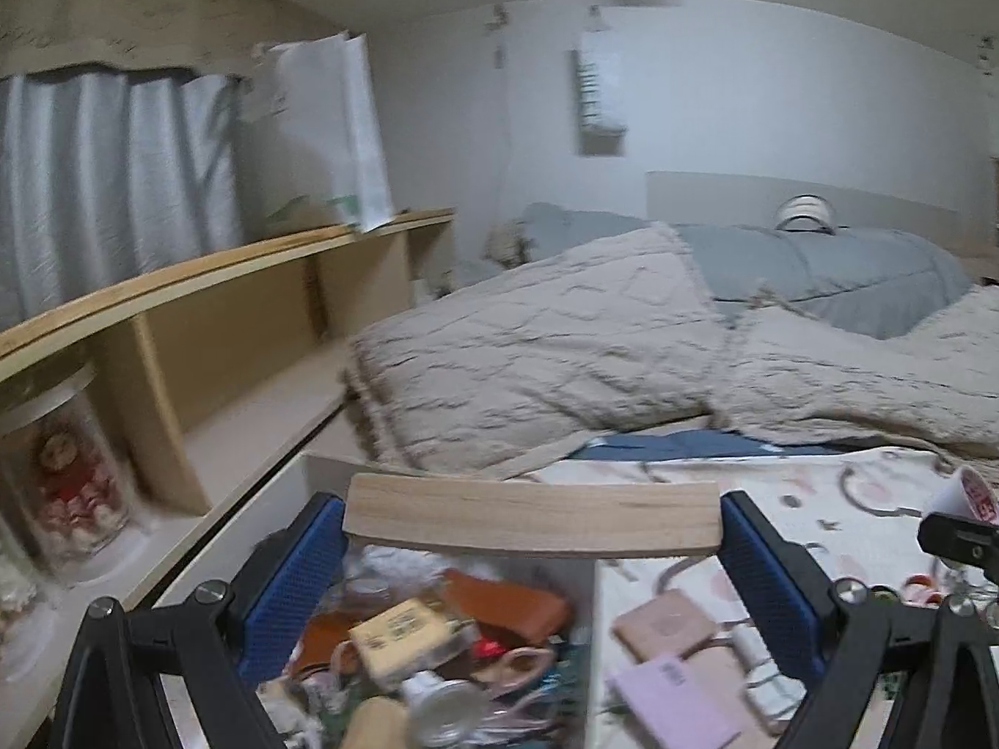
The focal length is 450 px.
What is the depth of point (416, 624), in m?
0.253
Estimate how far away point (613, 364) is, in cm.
67.9
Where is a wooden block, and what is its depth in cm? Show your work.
Pixel: (393, 510)
Opposite edges: (532, 554), (534, 482)
Size in pixels = √((534 - 532)² + (554 - 482)²) = 72 px
True size ≈ 1.8 cm
Distance = focal length · true size / size in pixels = 450 · 1.8 / 72 = 11.2 cm
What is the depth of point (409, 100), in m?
1.152
